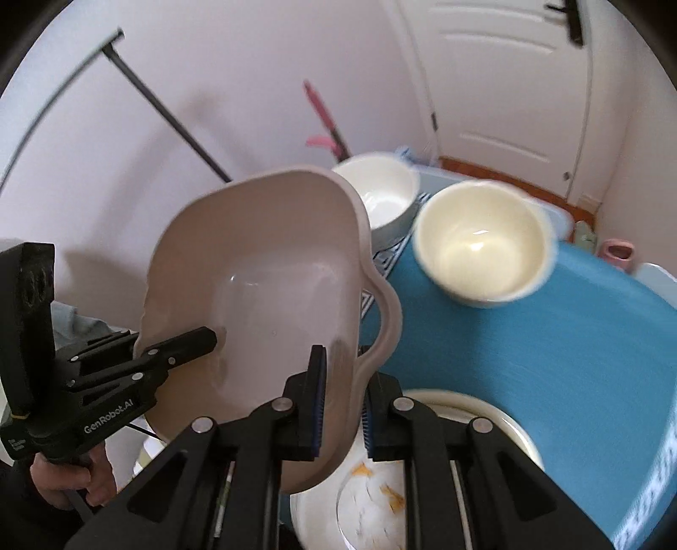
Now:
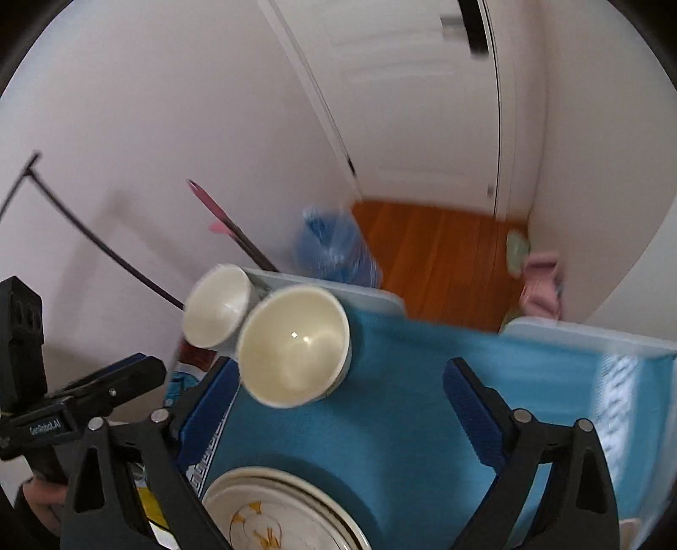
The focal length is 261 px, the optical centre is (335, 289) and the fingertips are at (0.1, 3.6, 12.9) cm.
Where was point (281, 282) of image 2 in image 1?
[444, 181]
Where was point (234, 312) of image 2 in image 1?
[395, 198]
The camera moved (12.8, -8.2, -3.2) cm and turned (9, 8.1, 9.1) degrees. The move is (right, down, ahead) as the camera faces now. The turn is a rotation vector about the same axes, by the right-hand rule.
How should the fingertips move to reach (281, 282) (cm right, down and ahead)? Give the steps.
Same point in image 1: (444, 181)
Lens distortion: too large to triangulate
Estimated depth ≈ 30.4 cm
Right of the camera = (x − centre x) × depth ÷ focal length = (281 − 335) × 30.4 ÷ 261 = -6.3 cm
Down from the camera = (y − centre y) × depth ÷ focal length = (282 − 289) × 30.4 ÷ 261 = -0.8 cm
From the fingertips = (right, down, depth) − fingertips = (-6.3, -0.8, 30.4) − (0.1, 3.6, 12.9) = (-6.4, -4.4, 17.5) cm
Between the fingers? no
